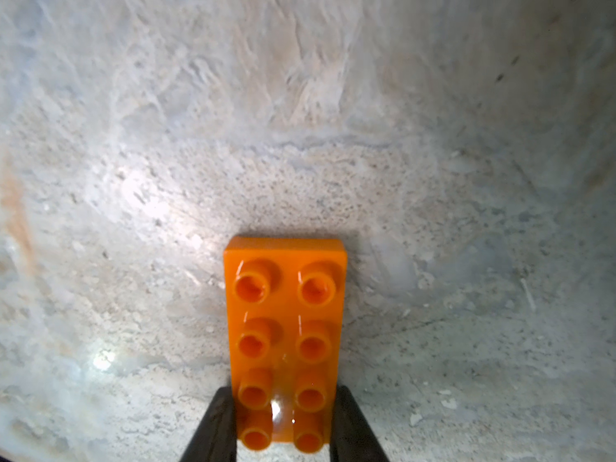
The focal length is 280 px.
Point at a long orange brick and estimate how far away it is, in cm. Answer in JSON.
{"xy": [286, 333], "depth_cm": 7.7}
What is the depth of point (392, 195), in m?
0.075
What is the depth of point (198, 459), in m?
0.065
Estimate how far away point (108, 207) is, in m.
0.077
